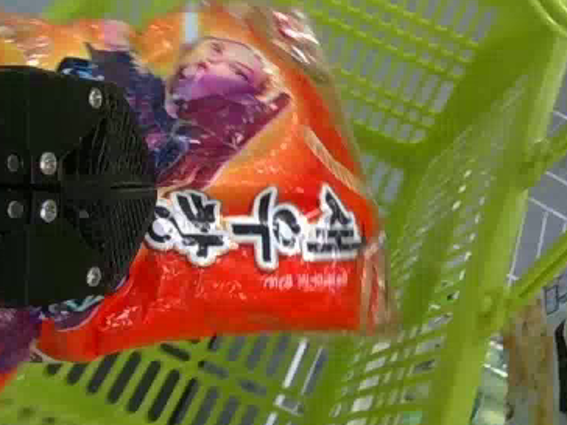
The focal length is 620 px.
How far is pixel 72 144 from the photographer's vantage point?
14.0 cm

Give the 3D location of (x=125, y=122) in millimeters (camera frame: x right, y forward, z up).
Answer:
(-39, 158, 23)

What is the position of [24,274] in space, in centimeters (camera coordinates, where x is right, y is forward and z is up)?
(-5.2, 13.1, -1.2)

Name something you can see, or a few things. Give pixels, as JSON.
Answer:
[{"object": "orange-red snack bag", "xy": [268, 235]}]

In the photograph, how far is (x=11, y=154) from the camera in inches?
4.88

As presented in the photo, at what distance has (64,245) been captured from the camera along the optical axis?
0.143 meters

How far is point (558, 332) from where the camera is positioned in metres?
0.466

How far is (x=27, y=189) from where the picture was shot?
130mm

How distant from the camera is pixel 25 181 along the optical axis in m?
0.128

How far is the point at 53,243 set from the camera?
139 millimetres

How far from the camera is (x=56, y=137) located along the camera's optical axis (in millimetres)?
135
